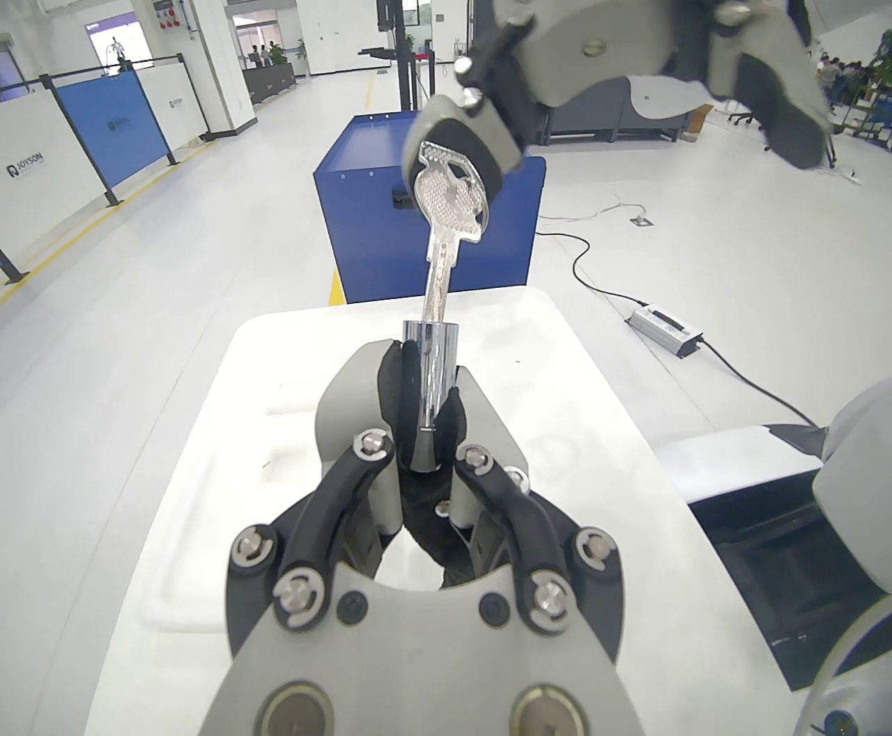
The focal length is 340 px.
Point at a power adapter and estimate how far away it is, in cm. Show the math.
Pixel: (667, 330)
Edges: (633, 312), (696, 346)
Span in the image = √((696 − 633)² + (346 − 312)²) = 72 px
Physical span ≈ 28.3 cm
Depth = focal length × physical span ÷ span in the image = 340 × 28.3 ÷ 72 = 133.6 cm
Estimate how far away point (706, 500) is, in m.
0.60
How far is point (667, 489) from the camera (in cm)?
36.3
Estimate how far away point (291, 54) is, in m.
5.77
